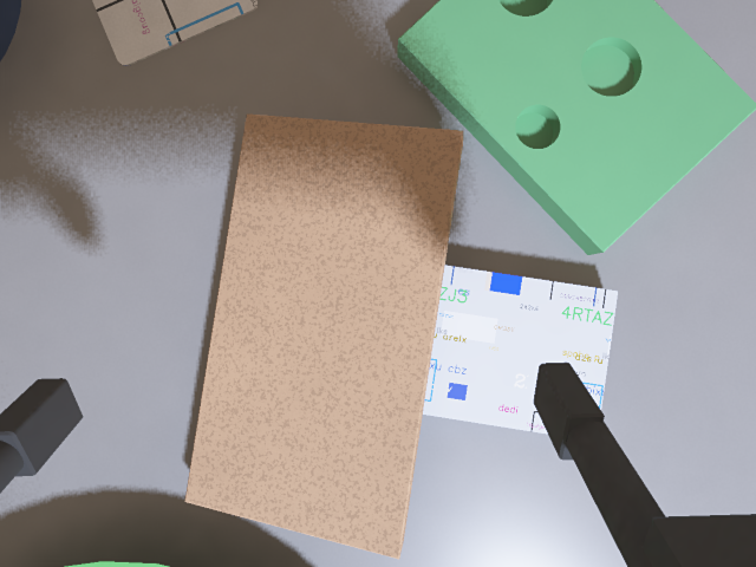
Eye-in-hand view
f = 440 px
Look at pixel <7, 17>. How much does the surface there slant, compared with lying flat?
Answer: ~90 deg
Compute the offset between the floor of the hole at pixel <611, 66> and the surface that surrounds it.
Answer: ~4 millimetres
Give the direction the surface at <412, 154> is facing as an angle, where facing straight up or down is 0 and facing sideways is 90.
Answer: ~10 deg
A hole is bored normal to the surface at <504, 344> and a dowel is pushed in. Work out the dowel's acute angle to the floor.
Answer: ~90 deg
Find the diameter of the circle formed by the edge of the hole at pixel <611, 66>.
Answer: ~19 millimetres
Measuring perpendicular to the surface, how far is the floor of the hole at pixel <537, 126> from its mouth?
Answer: ~6 millimetres
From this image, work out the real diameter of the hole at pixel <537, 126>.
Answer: ~14 millimetres
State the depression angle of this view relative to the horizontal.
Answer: ~88 deg
